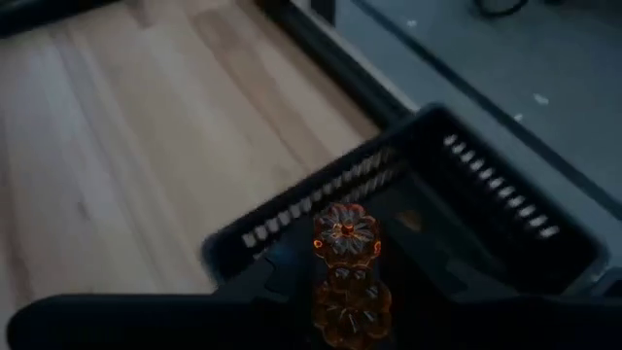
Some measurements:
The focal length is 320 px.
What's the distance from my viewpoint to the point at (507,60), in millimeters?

1157 millimeters

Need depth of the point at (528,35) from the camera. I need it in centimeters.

123.0 centimeters

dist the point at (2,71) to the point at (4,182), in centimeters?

10.2 centimeters

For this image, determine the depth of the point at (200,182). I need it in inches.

8.0 inches

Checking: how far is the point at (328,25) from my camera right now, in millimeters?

250 millimeters

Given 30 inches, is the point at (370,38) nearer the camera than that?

no

